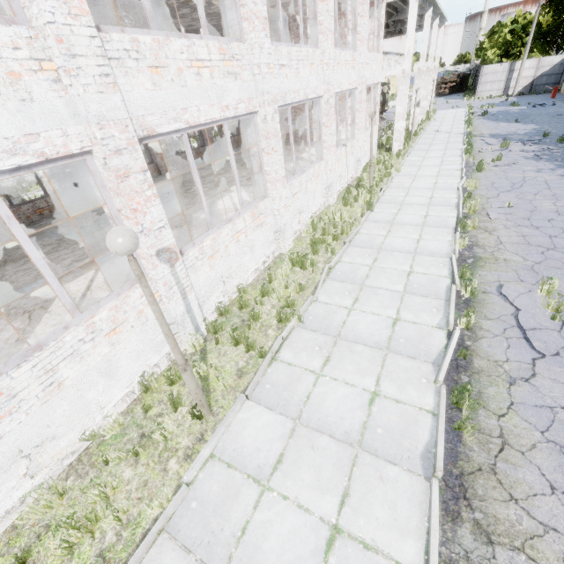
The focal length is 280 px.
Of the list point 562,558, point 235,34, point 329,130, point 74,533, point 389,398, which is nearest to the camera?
point 562,558

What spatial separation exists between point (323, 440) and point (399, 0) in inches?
909

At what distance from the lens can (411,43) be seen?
613 inches

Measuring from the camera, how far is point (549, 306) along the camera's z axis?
5.83m

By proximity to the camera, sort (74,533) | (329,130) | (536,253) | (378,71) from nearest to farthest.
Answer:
(74,533), (536,253), (329,130), (378,71)

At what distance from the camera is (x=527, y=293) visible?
6.29 m

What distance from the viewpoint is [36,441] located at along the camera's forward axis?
4008mm

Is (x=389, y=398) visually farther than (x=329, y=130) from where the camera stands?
No

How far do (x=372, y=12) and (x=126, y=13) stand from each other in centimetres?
1221

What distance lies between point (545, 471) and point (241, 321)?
18.3 feet

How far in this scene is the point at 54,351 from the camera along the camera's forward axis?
13.1 ft

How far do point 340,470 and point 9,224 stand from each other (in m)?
5.34

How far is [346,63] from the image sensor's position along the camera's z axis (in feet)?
38.1

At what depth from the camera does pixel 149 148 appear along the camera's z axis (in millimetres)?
15727

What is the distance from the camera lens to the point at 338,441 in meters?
4.27

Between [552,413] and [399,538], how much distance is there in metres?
3.01

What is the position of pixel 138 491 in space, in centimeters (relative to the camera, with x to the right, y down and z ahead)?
(-205, 300, 404)

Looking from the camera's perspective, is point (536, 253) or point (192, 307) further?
point (536, 253)

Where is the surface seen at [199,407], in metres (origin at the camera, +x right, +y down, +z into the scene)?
(-1.37, 2.08, 4.68)

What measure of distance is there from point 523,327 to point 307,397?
14.6 ft

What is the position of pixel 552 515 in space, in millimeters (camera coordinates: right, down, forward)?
(3159, 2727, 3287)

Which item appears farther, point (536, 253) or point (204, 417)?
point (536, 253)

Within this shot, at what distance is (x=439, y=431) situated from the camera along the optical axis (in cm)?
405
